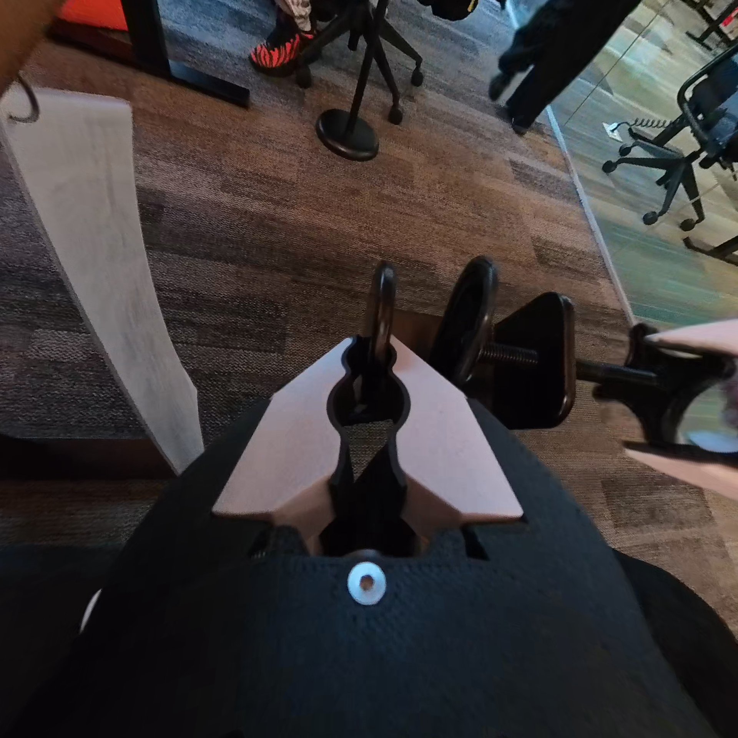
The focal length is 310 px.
distance from camera to pixel [524, 232], in cm?
Depth: 135.9 centimeters.

How far does the camera sit from the black metal screw clamp at [515, 359], in cm?
The camera is 12.9 centimeters from the black metal screw clamp at [515, 359].

Tell me the distance from the viewpoint to pixel [299, 506]. In cm, please.
Depth: 6.5 centimeters.

From the camera's point of view, which is nearer: pixel [29, 592] or pixel [263, 212]?
Pixel [29, 592] is closest.

quick q: pixel [250, 303] farther from cam than pixel [687, 211]? Answer yes or no.
no

Guess how far pixel [737, 343] is from the lens. In cm, please.
12.0 centimeters from the camera.

